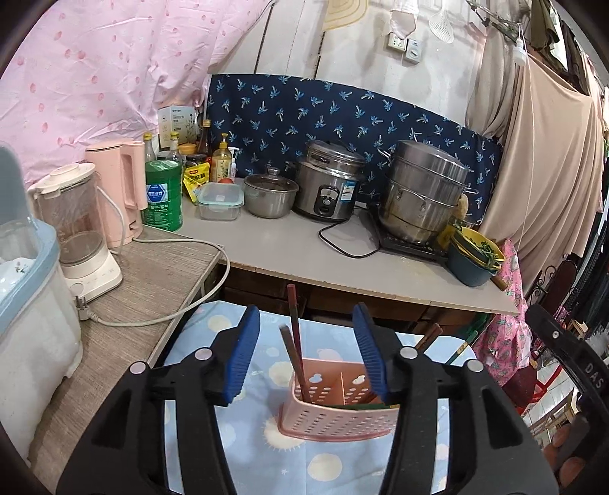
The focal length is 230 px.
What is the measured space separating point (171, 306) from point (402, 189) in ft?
2.274

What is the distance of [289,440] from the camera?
258 mm

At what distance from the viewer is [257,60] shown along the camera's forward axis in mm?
833

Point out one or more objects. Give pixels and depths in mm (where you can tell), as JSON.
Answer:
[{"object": "pink kettle", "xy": [117, 191], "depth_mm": 375}, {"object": "steel steamer pot", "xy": [421, 191], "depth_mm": 646}, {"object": "blue sun-patterned cloth", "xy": [267, 449]}, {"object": "small pot", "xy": [269, 193], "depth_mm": 724}, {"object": "blender", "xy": [77, 229]}, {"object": "rice cooker", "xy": [329, 187], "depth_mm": 751}]

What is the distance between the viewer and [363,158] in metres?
0.761

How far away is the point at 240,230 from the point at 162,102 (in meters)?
0.606

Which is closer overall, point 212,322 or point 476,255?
point 212,322

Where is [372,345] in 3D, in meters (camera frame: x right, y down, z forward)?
(0.027, 0.039, 0.085)

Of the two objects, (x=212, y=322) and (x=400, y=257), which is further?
(x=400, y=257)

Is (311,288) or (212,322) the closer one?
(212,322)

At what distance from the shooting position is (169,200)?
530mm

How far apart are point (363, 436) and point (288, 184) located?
0.721 metres

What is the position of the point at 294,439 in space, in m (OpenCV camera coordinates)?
(-0.016, 0.285, 0.259)

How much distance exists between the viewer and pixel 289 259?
0.602m

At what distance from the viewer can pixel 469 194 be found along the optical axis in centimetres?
88.7

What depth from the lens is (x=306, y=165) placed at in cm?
75.7

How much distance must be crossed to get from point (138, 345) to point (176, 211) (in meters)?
0.403

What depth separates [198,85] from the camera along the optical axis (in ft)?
2.436
